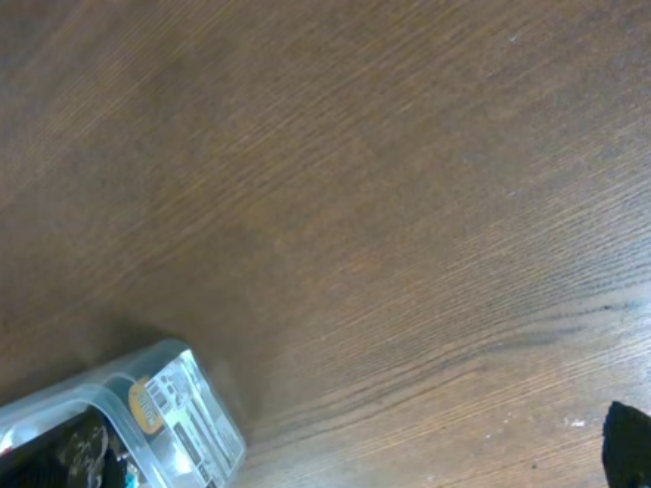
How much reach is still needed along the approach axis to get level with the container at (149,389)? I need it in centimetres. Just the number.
16.0
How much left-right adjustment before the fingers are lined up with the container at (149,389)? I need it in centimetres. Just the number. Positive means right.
-11.5
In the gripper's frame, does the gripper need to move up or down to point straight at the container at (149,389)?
down
